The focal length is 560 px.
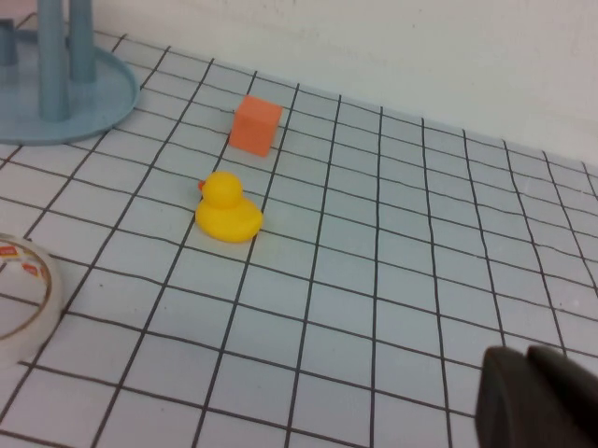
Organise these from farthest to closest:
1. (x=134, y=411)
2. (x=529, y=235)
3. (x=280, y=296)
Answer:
(x=529, y=235), (x=280, y=296), (x=134, y=411)

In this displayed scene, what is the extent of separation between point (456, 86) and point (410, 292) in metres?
0.289

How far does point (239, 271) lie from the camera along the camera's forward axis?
0.394m

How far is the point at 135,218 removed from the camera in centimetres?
40.7

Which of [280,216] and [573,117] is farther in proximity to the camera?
[573,117]

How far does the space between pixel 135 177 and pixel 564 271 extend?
0.370 meters

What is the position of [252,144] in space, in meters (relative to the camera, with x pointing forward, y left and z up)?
(0.499, 0.035, 0.077)

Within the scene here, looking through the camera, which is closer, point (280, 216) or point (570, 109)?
point (280, 216)

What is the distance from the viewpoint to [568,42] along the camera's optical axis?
22.56 inches

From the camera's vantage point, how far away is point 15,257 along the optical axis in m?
0.346

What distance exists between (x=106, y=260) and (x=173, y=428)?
12.6 centimetres

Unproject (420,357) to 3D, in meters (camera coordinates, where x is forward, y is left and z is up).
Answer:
(0.379, -0.086, -0.085)

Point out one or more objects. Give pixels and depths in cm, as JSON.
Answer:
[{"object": "yellow duck", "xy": [226, 210], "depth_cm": 40.4}]

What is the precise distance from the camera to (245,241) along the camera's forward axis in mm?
416

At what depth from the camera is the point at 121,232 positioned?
0.394 m

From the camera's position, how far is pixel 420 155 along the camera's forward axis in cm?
57.6

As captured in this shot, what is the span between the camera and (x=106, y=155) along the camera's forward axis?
451 millimetres

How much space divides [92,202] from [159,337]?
128 millimetres
